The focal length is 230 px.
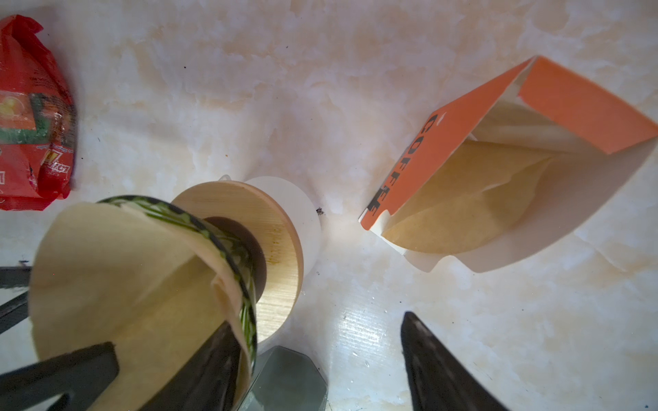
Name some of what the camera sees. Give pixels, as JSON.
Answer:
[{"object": "filter box", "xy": [463, 149]}, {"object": "red packet", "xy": [32, 124]}]

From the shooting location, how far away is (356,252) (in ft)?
0.738

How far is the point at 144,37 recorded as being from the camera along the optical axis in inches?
9.64

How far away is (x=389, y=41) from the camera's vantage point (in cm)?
20.0

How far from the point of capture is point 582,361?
197 millimetres

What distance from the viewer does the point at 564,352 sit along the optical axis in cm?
19.9

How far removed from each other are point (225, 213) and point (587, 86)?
0.172m

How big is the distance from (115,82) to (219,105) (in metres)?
0.131

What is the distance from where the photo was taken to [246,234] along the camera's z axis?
0.448ft

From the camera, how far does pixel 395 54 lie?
20.0cm

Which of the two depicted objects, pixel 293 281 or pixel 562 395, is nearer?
pixel 293 281

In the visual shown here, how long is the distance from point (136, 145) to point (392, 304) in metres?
0.319

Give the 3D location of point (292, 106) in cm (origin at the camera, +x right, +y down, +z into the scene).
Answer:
(-2.6, -8.0, 22.2)

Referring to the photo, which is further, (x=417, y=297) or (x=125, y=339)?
(x=417, y=297)

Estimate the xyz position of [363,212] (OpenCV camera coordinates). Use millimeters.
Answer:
(41, 16, 219)

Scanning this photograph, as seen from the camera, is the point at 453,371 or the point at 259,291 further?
the point at 259,291

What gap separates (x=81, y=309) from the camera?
100 mm

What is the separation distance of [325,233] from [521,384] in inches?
8.56
